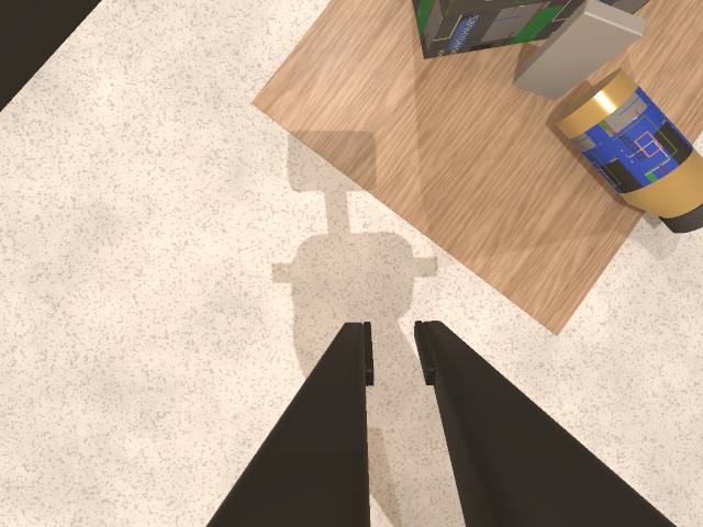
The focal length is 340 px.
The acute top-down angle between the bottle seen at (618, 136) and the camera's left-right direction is 46°.
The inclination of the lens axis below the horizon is 86°.
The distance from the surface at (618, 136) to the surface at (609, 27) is 64 millimetres.
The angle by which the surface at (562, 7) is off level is 90°.
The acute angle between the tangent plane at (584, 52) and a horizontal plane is 90°.
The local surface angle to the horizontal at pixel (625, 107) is 14°.
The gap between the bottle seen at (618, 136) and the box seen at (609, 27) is 10 millimetres.
